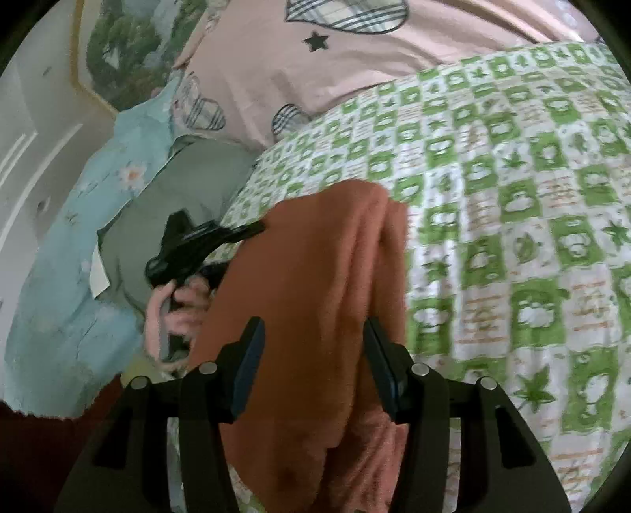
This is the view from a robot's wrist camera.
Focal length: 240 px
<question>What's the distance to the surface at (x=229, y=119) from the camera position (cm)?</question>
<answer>~50.8 cm</answer>
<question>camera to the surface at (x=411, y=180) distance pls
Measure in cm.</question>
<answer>~23.0 cm</answer>
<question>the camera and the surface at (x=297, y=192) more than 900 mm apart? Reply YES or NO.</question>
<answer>NO</answer>
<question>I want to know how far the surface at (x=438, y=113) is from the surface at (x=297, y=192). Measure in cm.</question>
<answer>~23.8 cm</answer>
